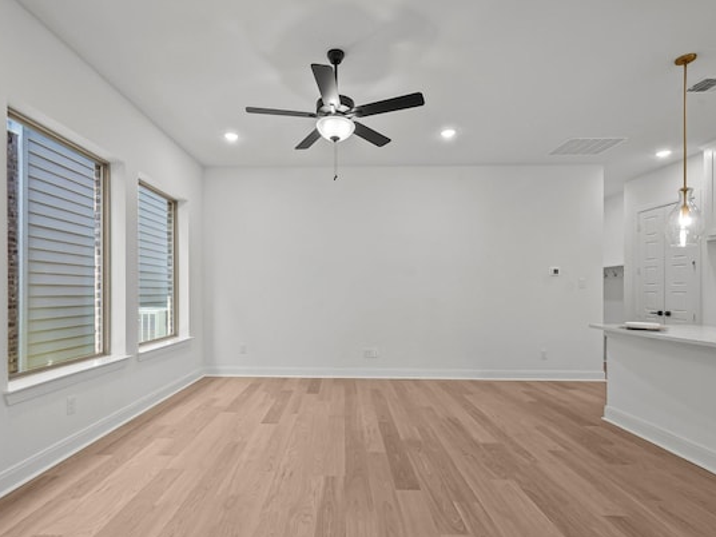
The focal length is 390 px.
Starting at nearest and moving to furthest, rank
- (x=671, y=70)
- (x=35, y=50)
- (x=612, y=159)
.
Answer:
(x=35, y=50) < (x=671, y=70) < (x=612, y=159)

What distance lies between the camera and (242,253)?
16.8 ft

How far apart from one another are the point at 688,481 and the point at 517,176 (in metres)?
3.75

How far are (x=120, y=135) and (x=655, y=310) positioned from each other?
6.64m

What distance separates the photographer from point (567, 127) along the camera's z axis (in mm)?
3984

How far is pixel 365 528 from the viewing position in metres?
1.83

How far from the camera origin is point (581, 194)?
5.17 m

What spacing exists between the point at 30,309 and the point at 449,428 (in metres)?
3.18

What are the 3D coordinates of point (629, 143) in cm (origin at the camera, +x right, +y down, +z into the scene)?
(299, -138, 441)

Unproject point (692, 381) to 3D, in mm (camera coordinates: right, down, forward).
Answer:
(2269, 769, 2711)

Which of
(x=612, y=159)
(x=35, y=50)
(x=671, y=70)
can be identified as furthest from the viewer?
(x=612, y=159)

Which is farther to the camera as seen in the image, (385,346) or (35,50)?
(385,346)

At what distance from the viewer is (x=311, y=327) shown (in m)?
5.08

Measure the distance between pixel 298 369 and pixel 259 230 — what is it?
6.25 ft

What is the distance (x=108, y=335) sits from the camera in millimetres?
3221

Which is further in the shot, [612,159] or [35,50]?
[612,159]

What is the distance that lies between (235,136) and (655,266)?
5.69 meters

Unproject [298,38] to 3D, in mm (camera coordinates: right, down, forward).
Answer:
(-384, -1472, 2487)

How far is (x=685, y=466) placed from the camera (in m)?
2.58

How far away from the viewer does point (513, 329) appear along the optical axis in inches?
201

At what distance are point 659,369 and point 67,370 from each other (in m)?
4.29

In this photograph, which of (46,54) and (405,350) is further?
(405,350)

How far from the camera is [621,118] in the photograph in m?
3.77
